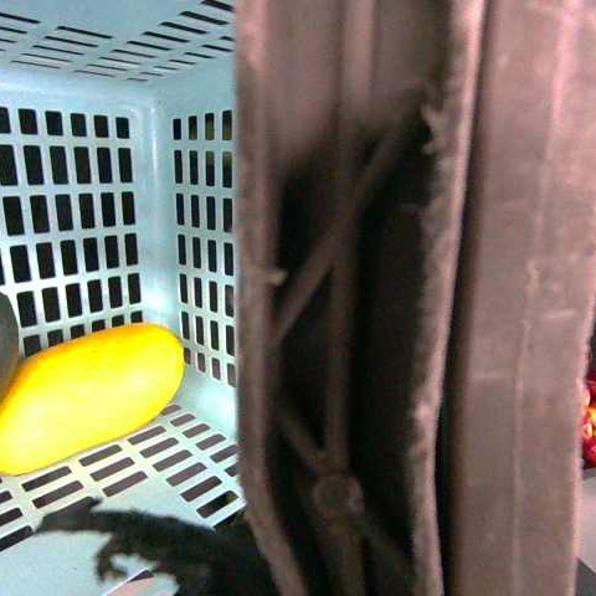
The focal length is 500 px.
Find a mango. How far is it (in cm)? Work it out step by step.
Position in the image: (90, 390)
Edge pixels: (59, 345), (98, 443)
Size in pixels = √((98 - 59)² + (443 - 345)²) = 105 px
Real size ≈ 6.0 cm
Depth = focal length · real size / size in pixels = 500 · 6.0 / 105 = 28.6 cm
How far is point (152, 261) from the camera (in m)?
0.331
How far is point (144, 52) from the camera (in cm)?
23.6
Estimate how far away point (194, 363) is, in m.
0.342
